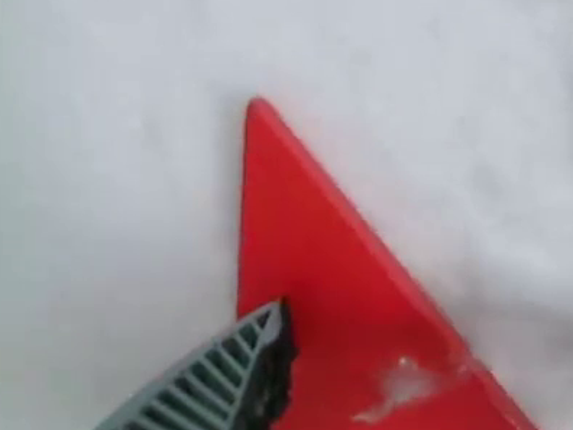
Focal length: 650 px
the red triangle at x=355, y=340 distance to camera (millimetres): 120
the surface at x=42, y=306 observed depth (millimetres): 134
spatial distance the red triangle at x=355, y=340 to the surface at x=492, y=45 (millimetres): 57
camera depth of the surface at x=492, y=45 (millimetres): 106
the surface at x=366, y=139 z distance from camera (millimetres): 114
